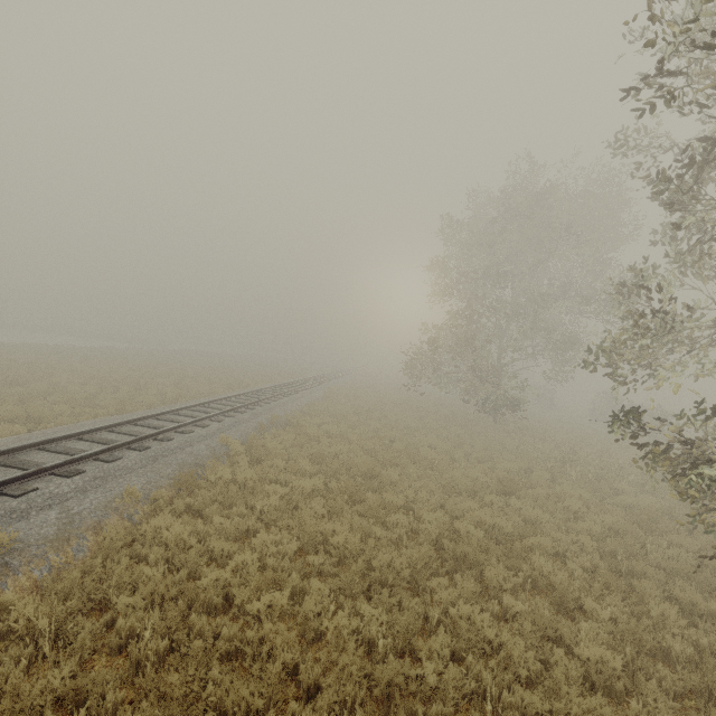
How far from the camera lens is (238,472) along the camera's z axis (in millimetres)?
9641

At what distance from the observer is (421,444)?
16422 mm

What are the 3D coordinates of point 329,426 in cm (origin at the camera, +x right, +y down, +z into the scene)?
(-136, 327, 1703)

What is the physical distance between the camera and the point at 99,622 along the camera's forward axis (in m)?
4.82

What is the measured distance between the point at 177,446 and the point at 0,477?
3985 millimetres

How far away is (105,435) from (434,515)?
984 centimetres

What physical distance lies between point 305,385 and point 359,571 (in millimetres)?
22888

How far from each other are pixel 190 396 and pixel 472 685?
19.3 m

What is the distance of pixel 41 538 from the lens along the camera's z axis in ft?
19.4

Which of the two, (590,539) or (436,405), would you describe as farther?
(436,405)

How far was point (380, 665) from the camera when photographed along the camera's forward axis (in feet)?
15.2

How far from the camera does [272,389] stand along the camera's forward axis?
82.2 ft

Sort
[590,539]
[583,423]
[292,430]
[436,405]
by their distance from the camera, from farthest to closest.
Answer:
[583,423] → [436,405] → [292,430] → [590,539]

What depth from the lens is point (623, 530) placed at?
981 cm

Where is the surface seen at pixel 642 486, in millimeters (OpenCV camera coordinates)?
(11165, 5023, 14039)

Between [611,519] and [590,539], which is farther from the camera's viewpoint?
[611,519]

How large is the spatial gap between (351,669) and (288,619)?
58.2 inches

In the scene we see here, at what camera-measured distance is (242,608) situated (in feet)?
17.9

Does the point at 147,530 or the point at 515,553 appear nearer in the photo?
the point at 147,530

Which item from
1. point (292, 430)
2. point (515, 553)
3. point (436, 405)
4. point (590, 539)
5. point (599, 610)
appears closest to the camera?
point (599, 610)

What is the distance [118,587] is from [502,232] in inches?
863

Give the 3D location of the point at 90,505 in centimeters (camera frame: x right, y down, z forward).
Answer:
(-530, 291, 709)

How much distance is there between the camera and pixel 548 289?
21.0m
